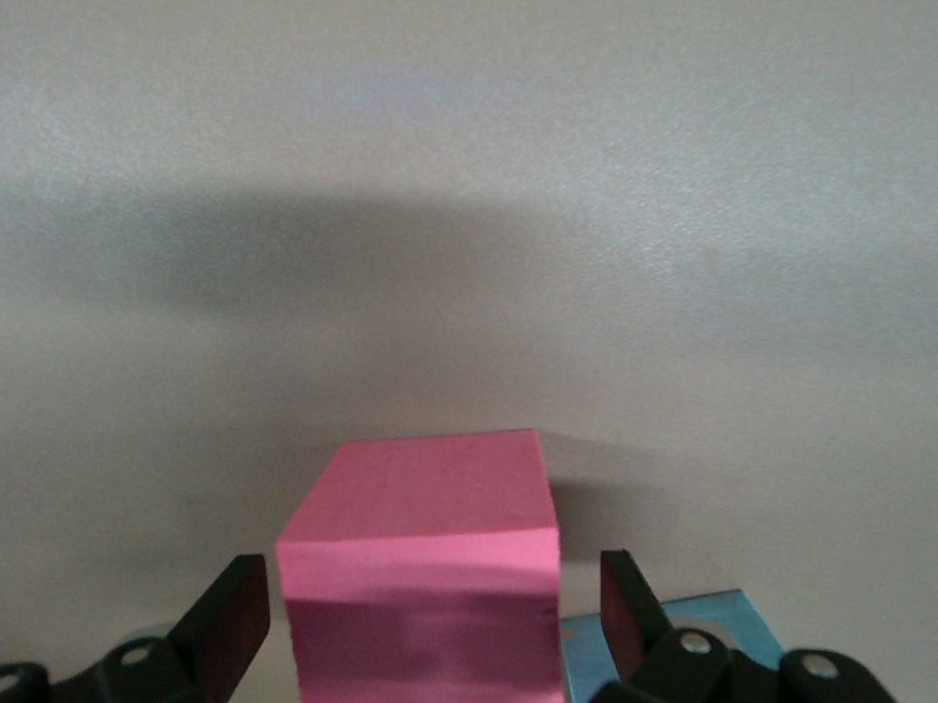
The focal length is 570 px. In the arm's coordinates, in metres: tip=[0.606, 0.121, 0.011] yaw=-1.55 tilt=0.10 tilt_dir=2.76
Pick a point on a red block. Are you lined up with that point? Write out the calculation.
Red block: pixel (418, 542)
Going straight down, the gripper lands at: (435, 560)
Offset right in the image ≈ 0.001 m
Offset up in the image ≈ 0.029 m
Image right, in the arm's axes = (cos(yaw), sin(yaw)) = (cos(-1.55), sin(-1.55)) = (0.021, -1.000)
Image up, in the arm's axes = (-sin(yaw), cos(yaw)) = (1.000, 0.021)
Move = offset right × image right + offset up × image up = 0.001 × (0.021, -1.000) + 0.029 × (1.000, 0.021) = (0.029, 0.000) m
New position = tip + move = (0.606, 0.121) + (0.029, 0.000) = (0.635, 0.121) m
Distance to move = √(0.029² + 0.000²) = 0.029 m
Lined up (within 0.02 m)? 0.029 ≥ 0.02, so no
